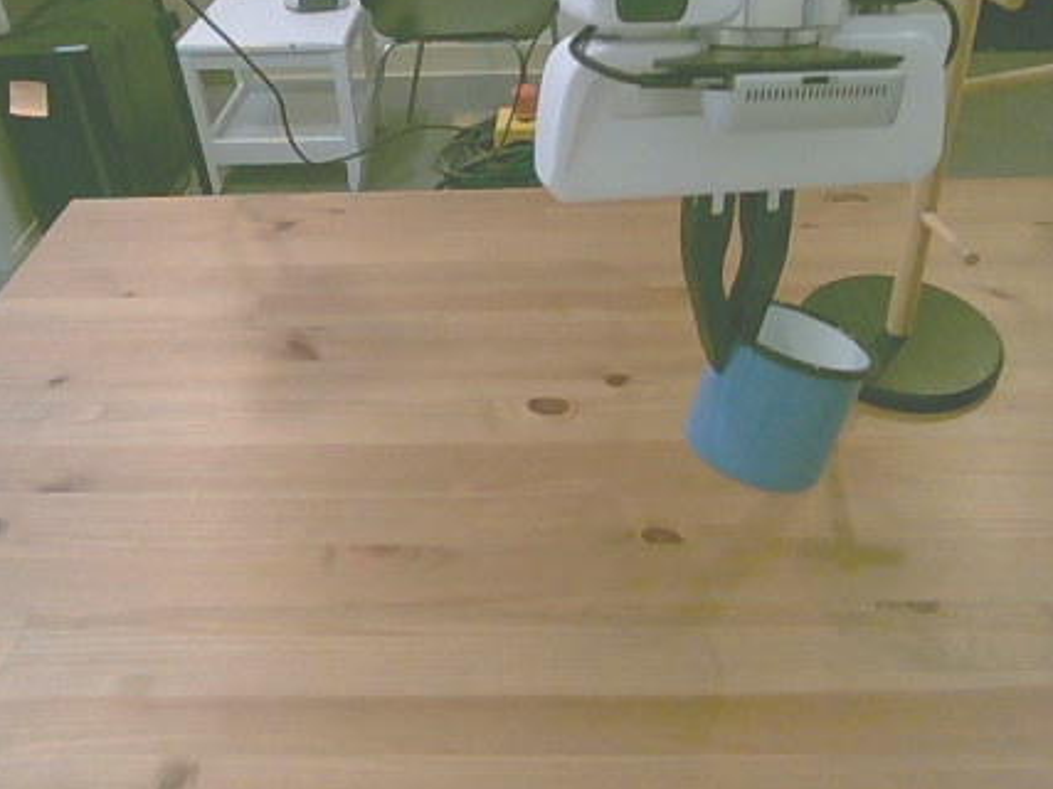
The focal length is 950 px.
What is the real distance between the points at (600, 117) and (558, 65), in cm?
3.0
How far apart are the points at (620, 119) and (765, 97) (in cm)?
7.1
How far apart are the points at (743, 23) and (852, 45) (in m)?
0.068
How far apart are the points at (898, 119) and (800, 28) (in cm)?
8.7
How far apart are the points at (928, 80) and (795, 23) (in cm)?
9.3
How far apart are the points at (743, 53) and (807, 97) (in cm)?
4.8
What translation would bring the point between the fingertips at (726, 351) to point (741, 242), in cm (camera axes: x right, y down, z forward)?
0.2, -5.8, -2.2
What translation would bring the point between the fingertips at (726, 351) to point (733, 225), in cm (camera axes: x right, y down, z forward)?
-0.5, -6.6, -3.8
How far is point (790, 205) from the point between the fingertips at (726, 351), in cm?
8.7
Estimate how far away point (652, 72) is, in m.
0.429
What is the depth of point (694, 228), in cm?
47.6
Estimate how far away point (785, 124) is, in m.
0.449
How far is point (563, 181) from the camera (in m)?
0.441
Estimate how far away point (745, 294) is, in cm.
48.6
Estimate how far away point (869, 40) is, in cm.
44.1
